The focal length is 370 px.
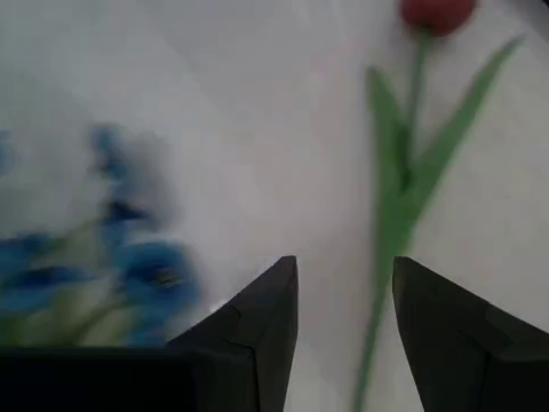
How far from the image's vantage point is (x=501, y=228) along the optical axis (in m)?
0.15

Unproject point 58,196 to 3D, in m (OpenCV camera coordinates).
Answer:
(-0.103, -0.005, 0.189)

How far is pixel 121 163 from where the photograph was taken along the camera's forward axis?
187 mm

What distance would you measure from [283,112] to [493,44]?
104 mm

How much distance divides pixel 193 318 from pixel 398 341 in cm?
9.0

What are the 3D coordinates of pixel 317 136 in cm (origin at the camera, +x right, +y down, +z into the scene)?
(2.0, -3.2, 17.2)

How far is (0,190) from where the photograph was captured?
0.20m

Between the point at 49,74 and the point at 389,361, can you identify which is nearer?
the point at 389,361

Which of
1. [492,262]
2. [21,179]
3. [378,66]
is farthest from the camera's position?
[21,179]

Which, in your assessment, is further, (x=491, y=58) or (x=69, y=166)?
(x=69, y=166)

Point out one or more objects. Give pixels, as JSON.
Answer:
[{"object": "red tulip", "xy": [436, 14]}]

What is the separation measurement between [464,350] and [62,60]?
221 mm

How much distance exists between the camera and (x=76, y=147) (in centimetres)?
19.2

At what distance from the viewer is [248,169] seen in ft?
0.58

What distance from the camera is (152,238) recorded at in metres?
0.18

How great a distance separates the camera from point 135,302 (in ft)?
0.55

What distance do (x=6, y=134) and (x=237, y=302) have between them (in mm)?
185

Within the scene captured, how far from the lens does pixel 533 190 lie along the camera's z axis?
15.2 centimetres
